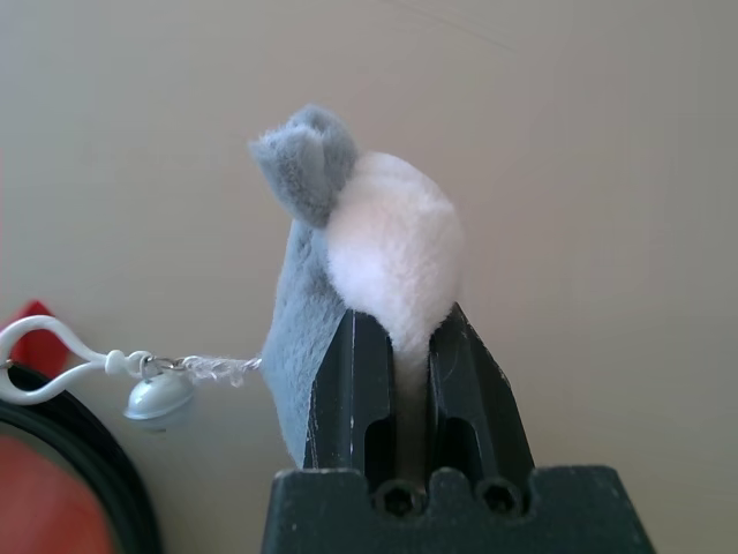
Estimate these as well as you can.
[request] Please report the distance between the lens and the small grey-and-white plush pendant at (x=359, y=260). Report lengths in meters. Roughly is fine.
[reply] around 0.10 m
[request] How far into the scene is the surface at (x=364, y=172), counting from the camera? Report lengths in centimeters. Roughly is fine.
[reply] around 11 cm
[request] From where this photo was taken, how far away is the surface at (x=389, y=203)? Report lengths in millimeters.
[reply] around 107 mm
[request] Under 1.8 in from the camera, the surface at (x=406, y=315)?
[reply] nope
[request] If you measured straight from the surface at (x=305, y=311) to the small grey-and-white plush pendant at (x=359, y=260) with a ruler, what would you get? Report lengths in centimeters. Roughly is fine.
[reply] around 2 cm
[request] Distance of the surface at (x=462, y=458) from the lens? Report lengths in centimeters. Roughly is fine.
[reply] around 8 cm
